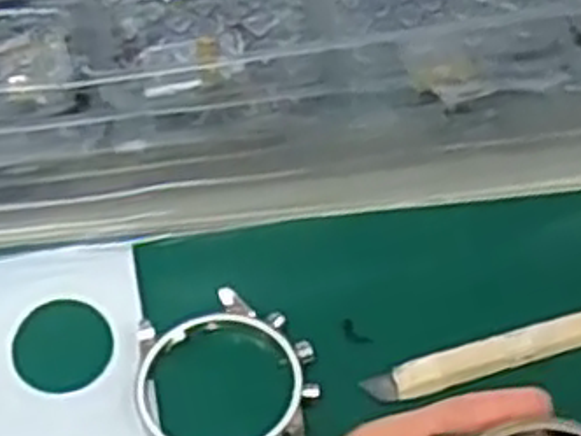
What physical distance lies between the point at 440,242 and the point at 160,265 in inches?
3.48

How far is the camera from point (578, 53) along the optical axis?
0.338 m

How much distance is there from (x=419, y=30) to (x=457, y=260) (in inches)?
2.83

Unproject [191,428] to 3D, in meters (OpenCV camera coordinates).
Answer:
(-0.027, 0.057, 0.297)

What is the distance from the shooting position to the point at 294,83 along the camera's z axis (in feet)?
1.103

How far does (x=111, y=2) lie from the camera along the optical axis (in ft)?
1.169

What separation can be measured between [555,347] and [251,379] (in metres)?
0.085

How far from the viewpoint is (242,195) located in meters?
0.350

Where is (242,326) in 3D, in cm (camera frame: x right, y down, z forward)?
(-1.4, 3.1, 31.1)

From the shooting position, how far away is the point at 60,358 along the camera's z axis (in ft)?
1.026

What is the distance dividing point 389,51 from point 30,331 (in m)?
0.136

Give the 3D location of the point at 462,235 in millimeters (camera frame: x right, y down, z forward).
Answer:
(55, 6, 350)

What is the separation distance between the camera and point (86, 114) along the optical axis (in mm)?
312

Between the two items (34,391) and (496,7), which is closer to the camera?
(34,391)

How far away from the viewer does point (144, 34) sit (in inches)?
13.55

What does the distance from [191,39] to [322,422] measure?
0.126 metres

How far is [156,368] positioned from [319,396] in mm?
47

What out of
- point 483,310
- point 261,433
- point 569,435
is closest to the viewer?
point 569,435

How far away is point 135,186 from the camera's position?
34.3 cm

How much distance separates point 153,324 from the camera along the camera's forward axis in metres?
0.311

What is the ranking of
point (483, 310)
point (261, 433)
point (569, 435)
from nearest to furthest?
point (569, 435) → point (261, 433) → point (483, 310)

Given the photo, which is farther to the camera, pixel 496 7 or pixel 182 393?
pixel 496 7

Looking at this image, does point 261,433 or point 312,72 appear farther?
point 312,72
